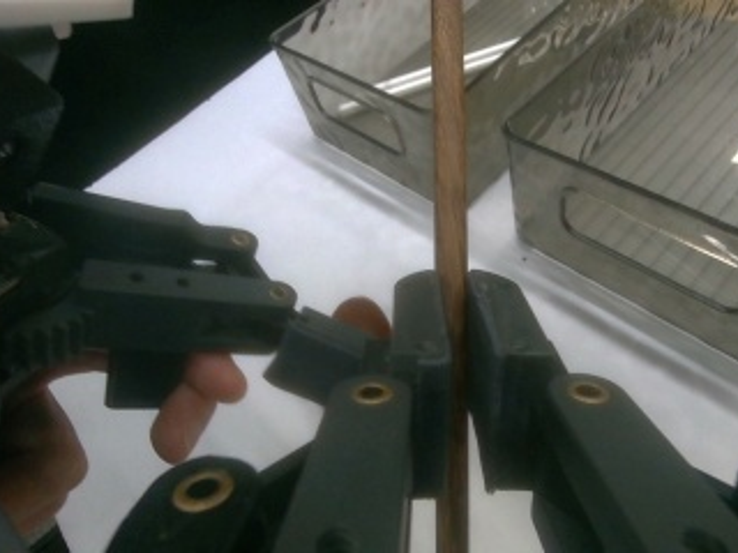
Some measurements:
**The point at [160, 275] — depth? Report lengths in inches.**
The depth is 4.9 in.

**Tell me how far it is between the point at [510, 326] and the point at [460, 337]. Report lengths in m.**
Best guess: 0.014 m.

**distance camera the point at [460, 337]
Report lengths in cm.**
The camera is 8.9 cm from the point at [460, 337].

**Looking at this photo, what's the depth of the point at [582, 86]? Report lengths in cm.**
Looks like 24.5 cm.

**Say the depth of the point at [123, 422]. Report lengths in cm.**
About 28.4 cm from the camera.

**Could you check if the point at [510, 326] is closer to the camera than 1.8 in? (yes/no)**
No

